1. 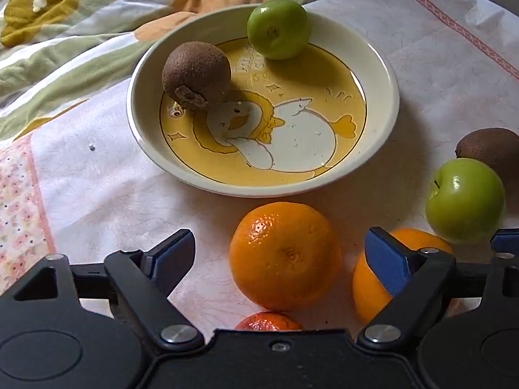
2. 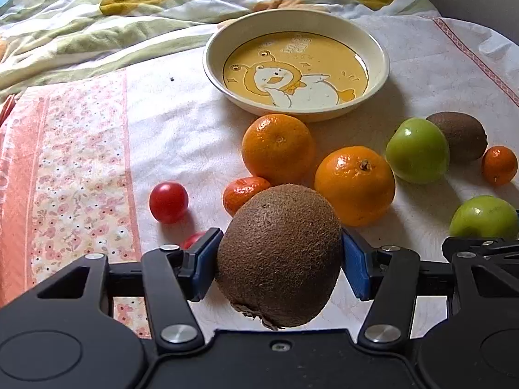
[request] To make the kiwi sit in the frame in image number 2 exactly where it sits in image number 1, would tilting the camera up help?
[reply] no
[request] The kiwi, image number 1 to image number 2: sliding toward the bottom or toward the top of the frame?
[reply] toward the bottom
